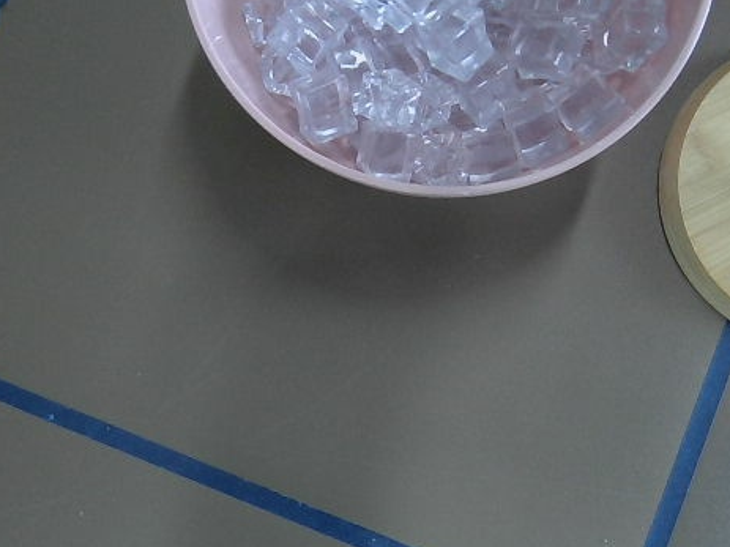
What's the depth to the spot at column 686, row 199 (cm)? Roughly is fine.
34 centimeters
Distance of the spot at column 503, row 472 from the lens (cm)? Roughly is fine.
34 centimeters
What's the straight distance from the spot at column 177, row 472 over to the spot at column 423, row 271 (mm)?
153 millimeters
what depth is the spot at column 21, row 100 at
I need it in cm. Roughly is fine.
38 centimeters
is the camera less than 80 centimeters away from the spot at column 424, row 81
Yes
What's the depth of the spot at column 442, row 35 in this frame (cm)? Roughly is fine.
31 centimeters
